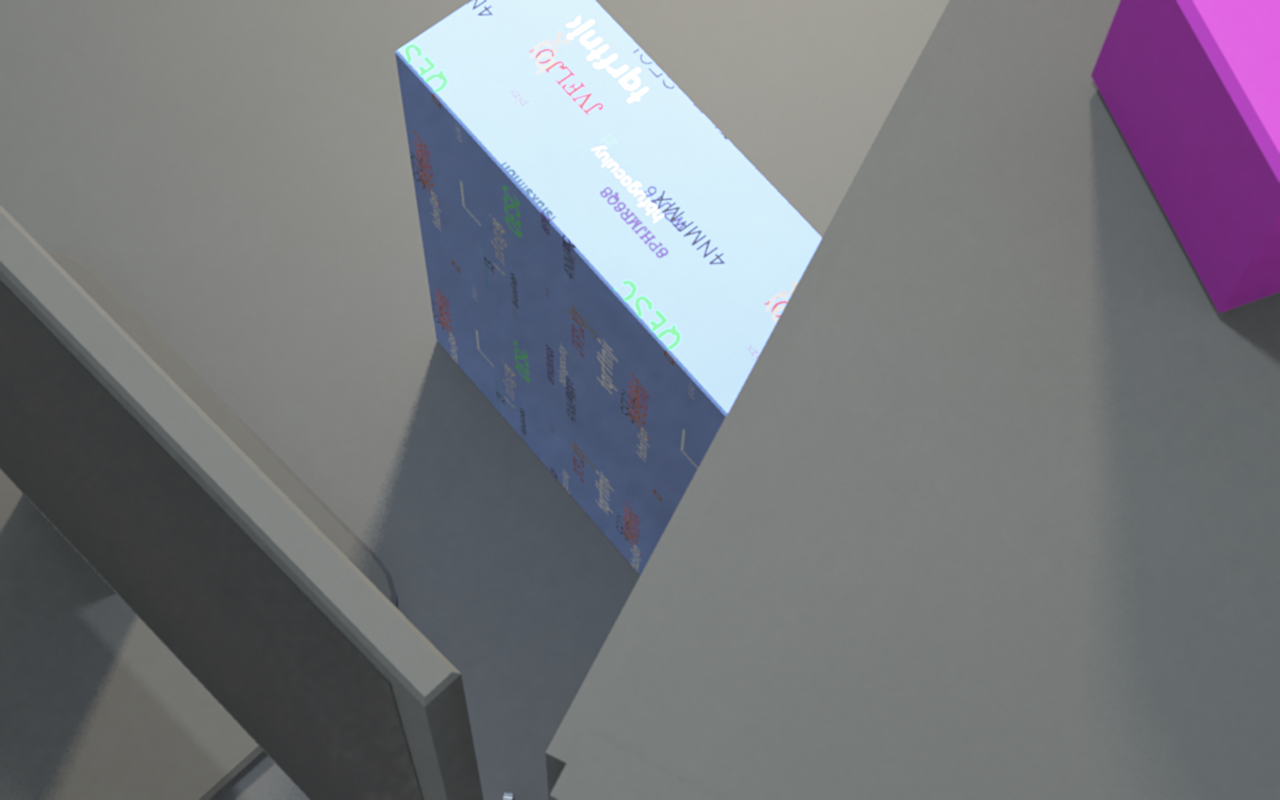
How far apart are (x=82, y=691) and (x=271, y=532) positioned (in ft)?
1.536

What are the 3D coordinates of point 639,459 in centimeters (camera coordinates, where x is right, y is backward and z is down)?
(0.0, -73.8, 2.0)

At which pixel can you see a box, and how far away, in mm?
[591,249], 655 mm

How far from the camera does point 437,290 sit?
82.3 centimetres

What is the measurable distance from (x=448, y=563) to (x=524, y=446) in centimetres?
5.6

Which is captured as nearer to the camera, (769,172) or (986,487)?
(986,487)

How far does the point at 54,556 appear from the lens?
82.4cm

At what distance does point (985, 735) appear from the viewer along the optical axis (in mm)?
319

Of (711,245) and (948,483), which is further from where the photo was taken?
(711,245)

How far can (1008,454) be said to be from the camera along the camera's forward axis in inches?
13.24

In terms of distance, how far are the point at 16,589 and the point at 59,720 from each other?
54mm

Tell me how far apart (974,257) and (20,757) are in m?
0.544

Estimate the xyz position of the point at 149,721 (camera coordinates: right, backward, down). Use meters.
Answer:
(-0.178, -0.800, 0.116)

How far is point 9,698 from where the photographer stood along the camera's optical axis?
0.802 metres

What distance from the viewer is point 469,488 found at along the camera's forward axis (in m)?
0.849

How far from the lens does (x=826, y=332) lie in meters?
0.344

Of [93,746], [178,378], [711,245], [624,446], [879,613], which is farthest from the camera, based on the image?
[178,378]

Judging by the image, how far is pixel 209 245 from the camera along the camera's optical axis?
889mm
